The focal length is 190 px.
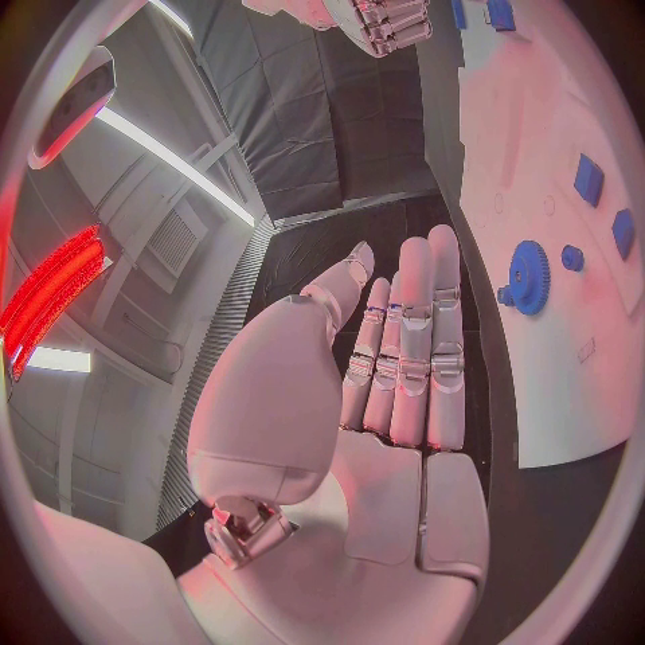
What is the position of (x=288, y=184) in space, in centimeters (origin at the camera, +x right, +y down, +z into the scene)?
(-25.0, -75.6, 110.8)

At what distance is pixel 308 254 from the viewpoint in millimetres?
1084

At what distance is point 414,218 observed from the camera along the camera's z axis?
2.768 ft

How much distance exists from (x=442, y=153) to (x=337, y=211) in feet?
3.042

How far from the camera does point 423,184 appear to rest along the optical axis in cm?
88.7

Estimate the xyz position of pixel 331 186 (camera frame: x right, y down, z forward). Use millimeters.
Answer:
(40, -700, 1052)

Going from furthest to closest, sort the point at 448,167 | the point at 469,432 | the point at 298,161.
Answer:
the point at 298,161, the point at 469,432, the point at 448,167

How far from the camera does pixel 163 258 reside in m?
1.527

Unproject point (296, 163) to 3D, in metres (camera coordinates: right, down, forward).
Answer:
(-0.179, -0.800, 0.979)

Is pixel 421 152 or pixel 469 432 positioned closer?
pixel 469 432

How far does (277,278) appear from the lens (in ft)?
3.688

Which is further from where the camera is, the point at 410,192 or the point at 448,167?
the point at 410,192

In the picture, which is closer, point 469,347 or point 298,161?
point 469,347

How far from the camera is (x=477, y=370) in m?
0.521

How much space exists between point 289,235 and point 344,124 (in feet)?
2.339

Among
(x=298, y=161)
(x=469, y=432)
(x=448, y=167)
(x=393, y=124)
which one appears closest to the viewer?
(x=448, y=167)

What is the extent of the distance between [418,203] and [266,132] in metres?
0.953

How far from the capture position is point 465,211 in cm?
23.4

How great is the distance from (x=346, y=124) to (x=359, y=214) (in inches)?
17.06

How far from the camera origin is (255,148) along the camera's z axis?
94.3cm

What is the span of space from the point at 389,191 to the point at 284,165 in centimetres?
67.9

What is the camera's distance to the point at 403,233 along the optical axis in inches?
32.99

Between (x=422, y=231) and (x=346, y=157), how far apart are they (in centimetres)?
56.2
